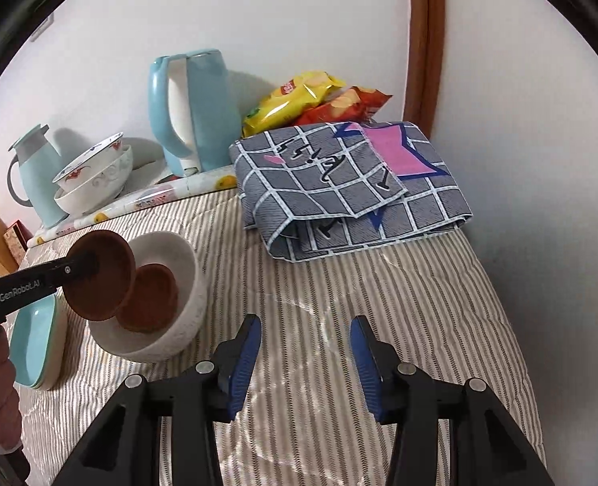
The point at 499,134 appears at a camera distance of 256 millimeters.
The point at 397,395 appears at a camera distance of 64 millimeters.
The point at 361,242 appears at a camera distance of 257 millimeters.
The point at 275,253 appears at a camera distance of 232 millimeters.
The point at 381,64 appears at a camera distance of 388 millimeters.
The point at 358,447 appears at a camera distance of 129 millimeters.
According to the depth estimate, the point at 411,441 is 42 millimeters from the camera.
